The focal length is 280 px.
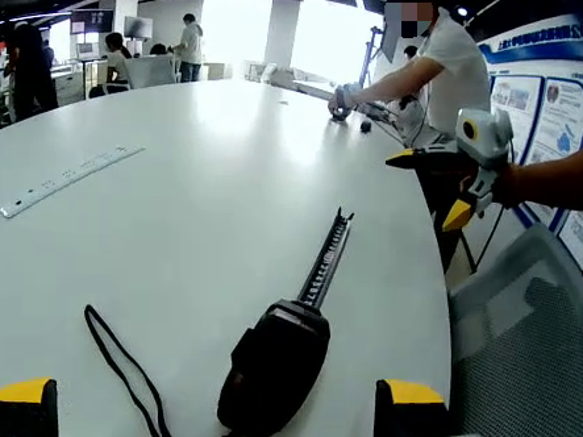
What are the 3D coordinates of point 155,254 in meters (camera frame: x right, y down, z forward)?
(-0.138, 0.035, 0.257)

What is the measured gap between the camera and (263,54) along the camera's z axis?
4969mm

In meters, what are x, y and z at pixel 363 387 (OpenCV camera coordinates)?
(0.070, 0.140, 0.202)

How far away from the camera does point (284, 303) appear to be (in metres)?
0.158

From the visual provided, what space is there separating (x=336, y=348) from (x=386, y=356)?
5.7 centimetres

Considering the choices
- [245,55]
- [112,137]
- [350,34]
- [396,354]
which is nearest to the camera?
[396,354]

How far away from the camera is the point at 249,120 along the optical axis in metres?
0.809

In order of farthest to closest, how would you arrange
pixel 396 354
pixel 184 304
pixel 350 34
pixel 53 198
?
pixel 350 34 → pixel 53 198 → pixel 396 354 → pixel 184 304

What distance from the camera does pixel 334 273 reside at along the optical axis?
316 mm

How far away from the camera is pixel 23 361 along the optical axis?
0.374ft

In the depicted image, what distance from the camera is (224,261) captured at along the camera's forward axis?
0.280m

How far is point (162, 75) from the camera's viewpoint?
1.369 m

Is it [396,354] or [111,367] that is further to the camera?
[396,354]

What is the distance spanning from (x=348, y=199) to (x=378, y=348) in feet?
0.986

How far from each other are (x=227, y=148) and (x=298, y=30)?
5.428 m

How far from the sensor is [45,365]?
0.123 m

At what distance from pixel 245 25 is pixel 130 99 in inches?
208.09

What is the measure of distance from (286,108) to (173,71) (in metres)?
0.892

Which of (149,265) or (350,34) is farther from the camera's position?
(350,34)

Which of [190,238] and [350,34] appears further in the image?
[350,34]

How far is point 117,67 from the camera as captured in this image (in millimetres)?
2243

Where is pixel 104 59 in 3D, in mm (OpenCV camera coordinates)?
(-2001, -2002, 2328)

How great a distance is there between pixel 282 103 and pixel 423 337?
3.973ft
